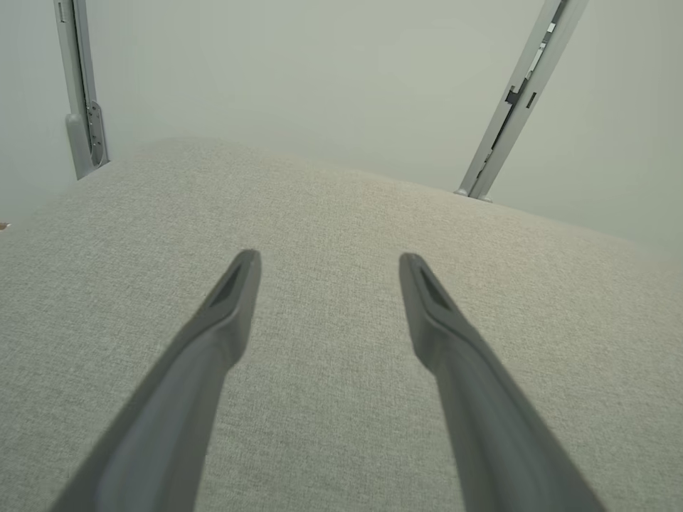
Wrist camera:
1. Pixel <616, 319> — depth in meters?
0.357 m.
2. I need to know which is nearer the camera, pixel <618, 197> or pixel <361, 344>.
Pixel <361, 344>.
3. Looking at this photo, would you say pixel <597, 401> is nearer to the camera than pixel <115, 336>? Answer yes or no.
No.
